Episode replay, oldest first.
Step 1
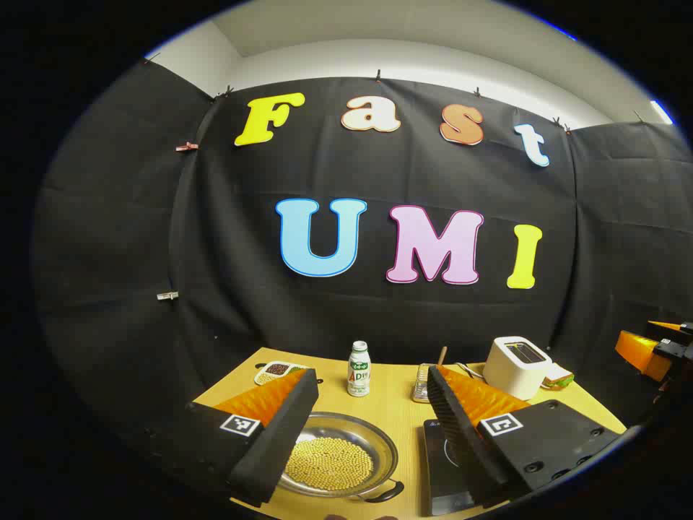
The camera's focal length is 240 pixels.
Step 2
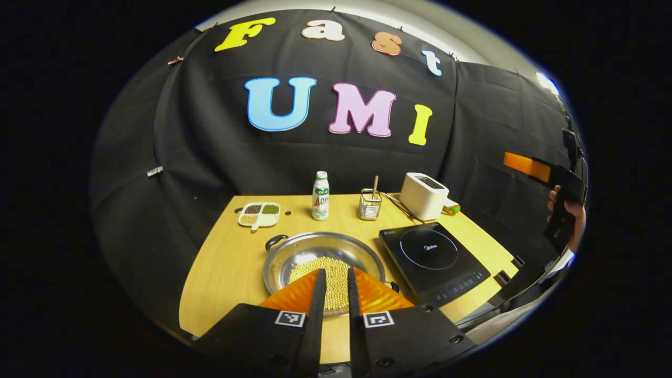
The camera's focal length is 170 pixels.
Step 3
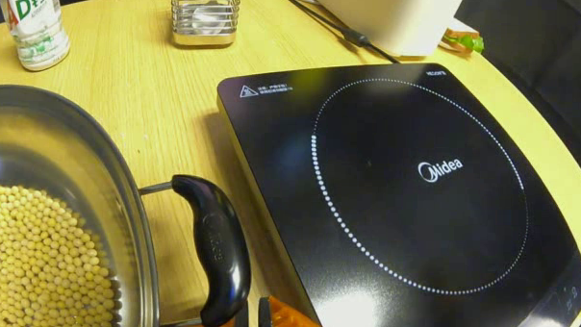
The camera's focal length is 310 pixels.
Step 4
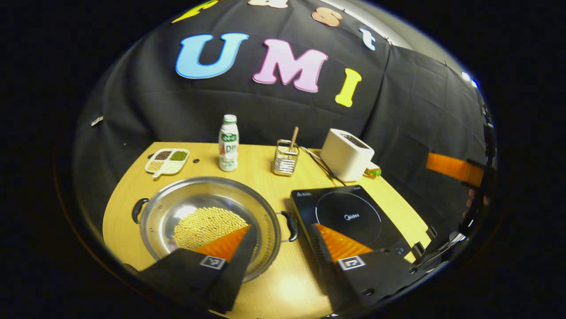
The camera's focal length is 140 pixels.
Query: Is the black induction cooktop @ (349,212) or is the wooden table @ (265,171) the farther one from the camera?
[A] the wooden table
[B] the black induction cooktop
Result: [A]
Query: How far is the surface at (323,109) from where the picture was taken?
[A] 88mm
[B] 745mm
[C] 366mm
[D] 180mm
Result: [B]
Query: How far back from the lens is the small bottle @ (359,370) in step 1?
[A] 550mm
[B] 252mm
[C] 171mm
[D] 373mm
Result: [A]
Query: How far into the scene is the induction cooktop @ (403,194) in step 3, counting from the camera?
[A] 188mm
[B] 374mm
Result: [A]
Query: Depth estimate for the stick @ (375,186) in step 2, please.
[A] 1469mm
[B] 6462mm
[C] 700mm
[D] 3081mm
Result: [C]
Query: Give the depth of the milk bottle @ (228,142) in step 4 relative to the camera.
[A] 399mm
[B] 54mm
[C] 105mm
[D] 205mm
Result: [A]
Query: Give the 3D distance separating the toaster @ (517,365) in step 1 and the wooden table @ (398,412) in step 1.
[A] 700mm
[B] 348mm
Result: [B]
